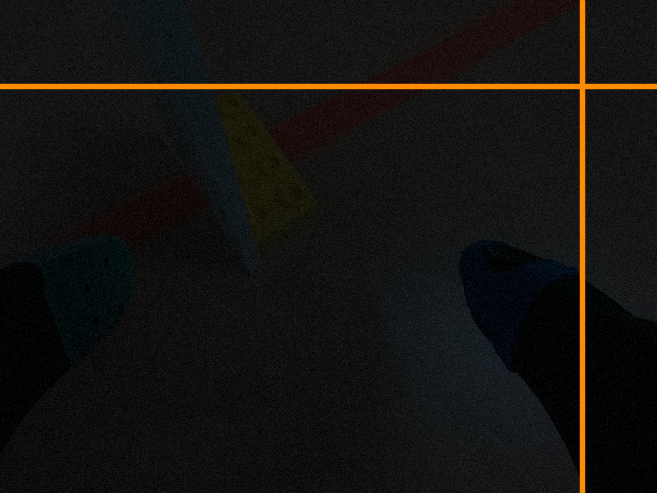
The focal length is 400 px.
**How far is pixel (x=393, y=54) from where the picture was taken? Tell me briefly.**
Estimated at 20.5 cm.

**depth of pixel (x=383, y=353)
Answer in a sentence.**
It's about 16.5 cm away.

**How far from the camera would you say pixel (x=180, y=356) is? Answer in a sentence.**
It's roughly 16.1 cm from the lens.

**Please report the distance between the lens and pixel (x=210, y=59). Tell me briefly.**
Close to 20.0 cm.

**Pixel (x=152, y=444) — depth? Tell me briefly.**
Approximately 15.2 cm.

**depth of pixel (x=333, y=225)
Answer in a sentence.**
I'd estimate 17.9 cm.

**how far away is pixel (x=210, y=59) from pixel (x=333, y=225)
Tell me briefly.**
Around 10.6 cm.

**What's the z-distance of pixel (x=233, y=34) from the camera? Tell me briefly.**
Looks like 20.4 cm.

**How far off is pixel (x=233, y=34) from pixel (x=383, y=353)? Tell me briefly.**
Close to 17.3 cm.

